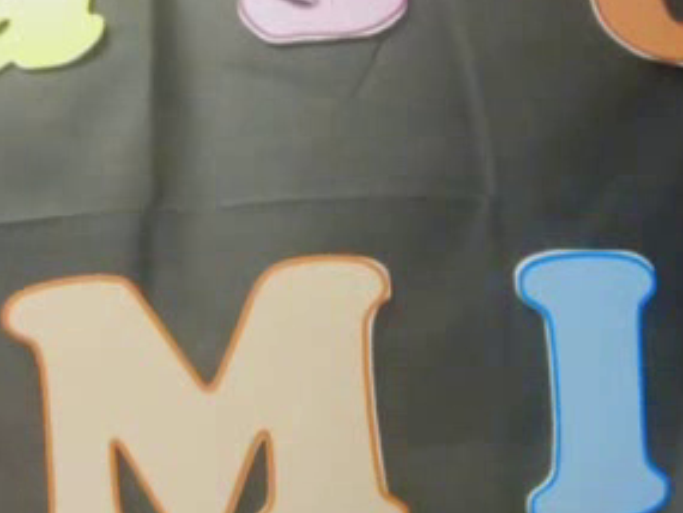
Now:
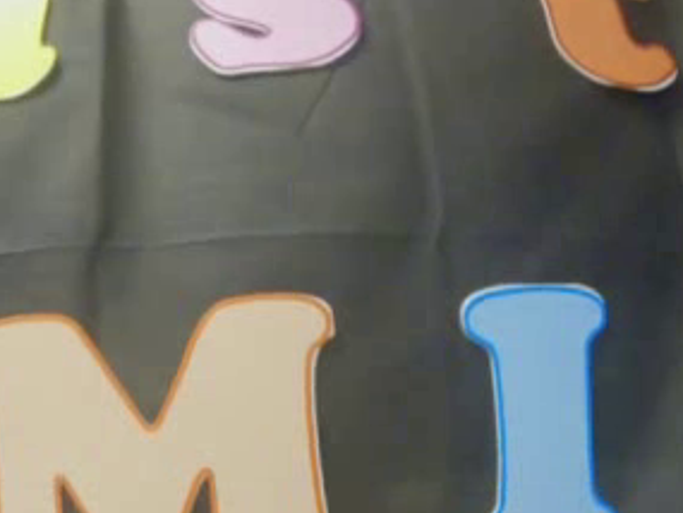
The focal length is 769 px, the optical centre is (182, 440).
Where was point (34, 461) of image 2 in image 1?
[89, 424]
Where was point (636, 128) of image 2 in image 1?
[679, 101]
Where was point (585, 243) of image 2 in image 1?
[635, 210]
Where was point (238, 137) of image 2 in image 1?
[289, 104]
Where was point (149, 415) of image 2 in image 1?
[206, 377]
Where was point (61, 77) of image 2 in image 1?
[109, 45]
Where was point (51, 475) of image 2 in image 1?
[106, 438]
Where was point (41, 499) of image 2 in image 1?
[96, 463]
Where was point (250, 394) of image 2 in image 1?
[307, 356]
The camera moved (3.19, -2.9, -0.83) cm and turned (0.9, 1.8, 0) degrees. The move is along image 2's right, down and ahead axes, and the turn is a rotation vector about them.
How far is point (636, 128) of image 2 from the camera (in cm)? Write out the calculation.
Same point in image 1: (679, 101)
Lens distortion: too large to triangulate
Depth ≈ 69.9 cm
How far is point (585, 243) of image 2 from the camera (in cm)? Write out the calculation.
Same point in image 1: (635, 210)
Lens distortion: too large to triangulate
Depth ≈ 70.8 cm
